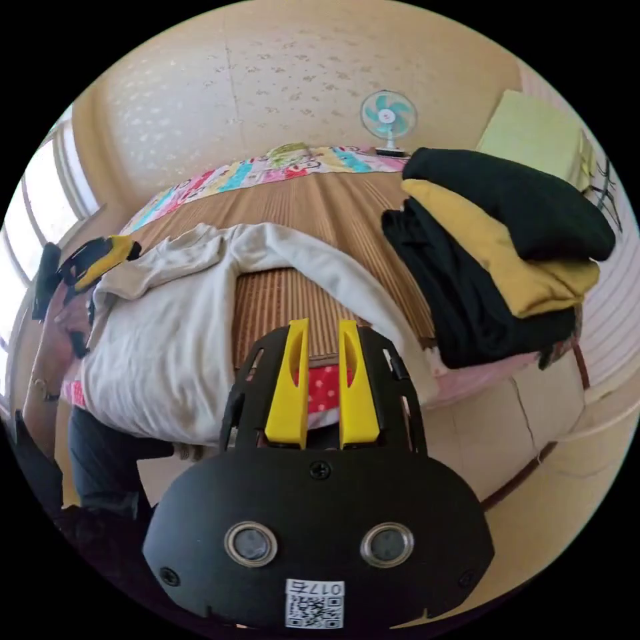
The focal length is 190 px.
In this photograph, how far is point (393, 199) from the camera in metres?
0.60

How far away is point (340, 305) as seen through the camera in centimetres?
34.5

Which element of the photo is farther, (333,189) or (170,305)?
(333,189)

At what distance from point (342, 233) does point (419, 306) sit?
0.29 meters

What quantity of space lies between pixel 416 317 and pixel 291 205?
0.58 metres

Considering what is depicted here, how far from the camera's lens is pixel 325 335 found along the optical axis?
31.8cm

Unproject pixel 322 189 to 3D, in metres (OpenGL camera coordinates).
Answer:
(0.022, 0.580, -0.674)

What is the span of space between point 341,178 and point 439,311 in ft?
2.77

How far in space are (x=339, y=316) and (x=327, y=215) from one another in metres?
0.39

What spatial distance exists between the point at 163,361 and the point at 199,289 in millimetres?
188

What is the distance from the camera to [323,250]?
1.200ft

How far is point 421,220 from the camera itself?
1.008 feet

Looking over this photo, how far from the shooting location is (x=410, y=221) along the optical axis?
0.35 meters

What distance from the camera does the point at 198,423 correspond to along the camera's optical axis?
0.27m

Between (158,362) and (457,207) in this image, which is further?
(158,362)

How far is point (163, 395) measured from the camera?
288mm

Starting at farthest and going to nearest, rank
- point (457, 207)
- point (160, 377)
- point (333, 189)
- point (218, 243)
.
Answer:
point (333, 189), point (218, 243), point (160, 377), point (457, 207)

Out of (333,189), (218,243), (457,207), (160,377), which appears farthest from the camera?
(333,189)

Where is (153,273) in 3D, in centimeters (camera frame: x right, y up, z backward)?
(-51.3, 16.1, -43.8)

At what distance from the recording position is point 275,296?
37.4 cm

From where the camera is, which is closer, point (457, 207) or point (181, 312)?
point (457, 207)

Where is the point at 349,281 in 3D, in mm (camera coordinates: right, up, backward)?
(55, 77, -317)

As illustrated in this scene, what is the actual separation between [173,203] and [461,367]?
69.11 inches
